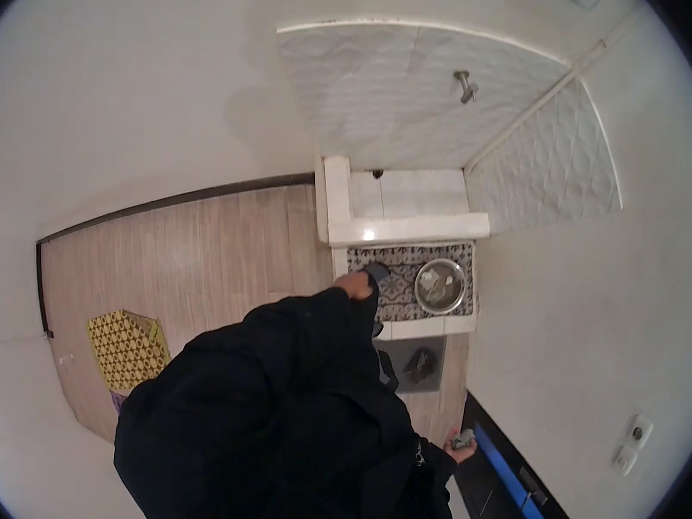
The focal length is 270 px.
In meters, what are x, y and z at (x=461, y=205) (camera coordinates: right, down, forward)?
(0.646, -0.299, 1.363)

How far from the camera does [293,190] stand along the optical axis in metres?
1.490

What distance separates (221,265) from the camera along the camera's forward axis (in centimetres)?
145.3

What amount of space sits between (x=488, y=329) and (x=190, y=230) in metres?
1.769

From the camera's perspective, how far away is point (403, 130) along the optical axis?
90.4 centimetres

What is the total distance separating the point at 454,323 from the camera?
4.492 feet

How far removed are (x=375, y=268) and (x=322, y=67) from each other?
0.980 metres

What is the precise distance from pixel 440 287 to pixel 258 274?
997 millimetres

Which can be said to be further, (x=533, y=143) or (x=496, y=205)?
(x=496, y=205)

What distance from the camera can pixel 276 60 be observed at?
0.500 m

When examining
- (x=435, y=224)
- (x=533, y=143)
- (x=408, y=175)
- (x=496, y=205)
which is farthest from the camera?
(x=408, y=175)

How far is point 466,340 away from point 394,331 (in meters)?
0.465

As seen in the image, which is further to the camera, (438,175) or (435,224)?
(438,175)

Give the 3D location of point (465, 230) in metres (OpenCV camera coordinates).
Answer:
(0.582, -0.141, 1.195)

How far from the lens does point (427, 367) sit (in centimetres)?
141.8

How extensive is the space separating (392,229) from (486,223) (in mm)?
464

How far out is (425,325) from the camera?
1.358 m

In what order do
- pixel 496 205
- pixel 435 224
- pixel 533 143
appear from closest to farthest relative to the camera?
pixel 533 143 → pixel 496 205 → pixel 435 224

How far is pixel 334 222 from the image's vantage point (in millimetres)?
1177

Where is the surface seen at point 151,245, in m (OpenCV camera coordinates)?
(-1.292, -0.098, 1.438)

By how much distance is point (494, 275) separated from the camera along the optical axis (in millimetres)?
1105

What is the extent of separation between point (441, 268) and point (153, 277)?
1773 millimetres

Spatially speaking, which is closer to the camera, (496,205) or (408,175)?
(496,205)
